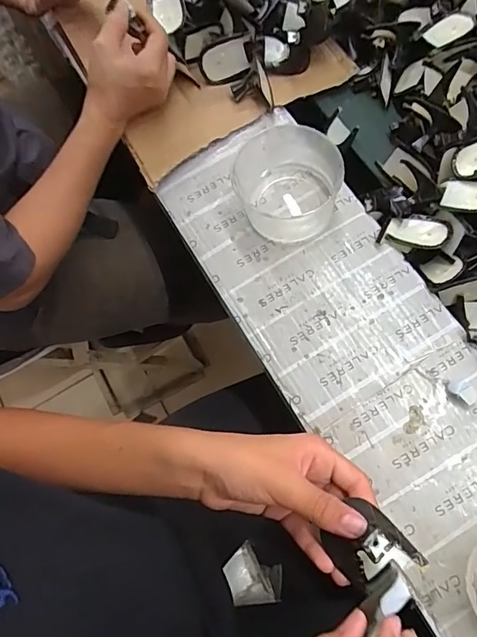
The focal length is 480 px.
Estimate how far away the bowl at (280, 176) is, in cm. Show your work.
Endpoints: (287, 122), (287, 245)
Real size ~ 13.6 cm
Size in the image = 245 - 122 = 123 px
Distance from the camera = focal length * real size / size in the image = 480 * 13.6 / 123 = 53.1 cm
